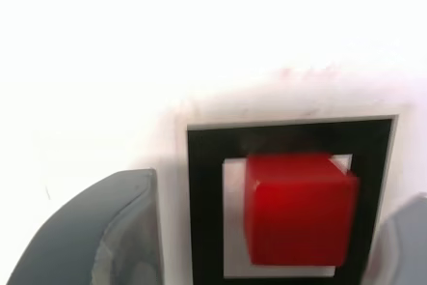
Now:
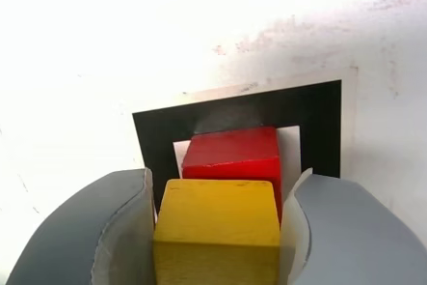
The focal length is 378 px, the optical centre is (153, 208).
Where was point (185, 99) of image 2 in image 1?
[245, 118]
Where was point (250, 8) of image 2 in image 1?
[323, 38]
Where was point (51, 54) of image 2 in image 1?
[111, 57]
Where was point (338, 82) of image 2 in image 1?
[390, 120]
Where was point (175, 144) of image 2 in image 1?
[226, 162]
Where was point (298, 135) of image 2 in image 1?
[347, 164]
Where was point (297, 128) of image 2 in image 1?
[349, 156]
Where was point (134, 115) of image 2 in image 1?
[188, 129]
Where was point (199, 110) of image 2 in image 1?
[256, 131]
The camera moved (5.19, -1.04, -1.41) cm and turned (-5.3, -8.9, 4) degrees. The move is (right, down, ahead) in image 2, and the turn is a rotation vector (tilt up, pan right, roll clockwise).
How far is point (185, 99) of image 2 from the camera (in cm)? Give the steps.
In image 1: (245, 118)
Lens distortion: small
Without the rotation = (245, 118) rotated by (5.3, 8.9, -4) degrees = (305, 65)
Disparity in x = 305 - 185 = 120 px
Pixels from centre = 305 - 153 = 152 px
Depth = (focal length * move right - pixels from centre * move ahead) / disparity = (378 * 5.19 - 152 * (-1.41)) / 120 = (1961.82 - (-214.32)) / 120 = 2176.14 / 120 = 18.1 cm
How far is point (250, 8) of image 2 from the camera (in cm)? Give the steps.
In image 1: (323, 38)
Lens distortion: small
Without the rotation = (323, 38) rotated by (5.3, 8.9, -4) degrees = (395, -39)
Disparity in x = 395 - 250 = 145 px
Pixels from centre = 395 - 153 = 242 px
Depth = (focal length * move right - pixels from centre * move ahead) / disparity = (378 * 5.19 - 242 * (-1.41)) / 145 = (1961.82 - (-341.22)) / 145 = 2303.04 / 145 = 15.9 cm
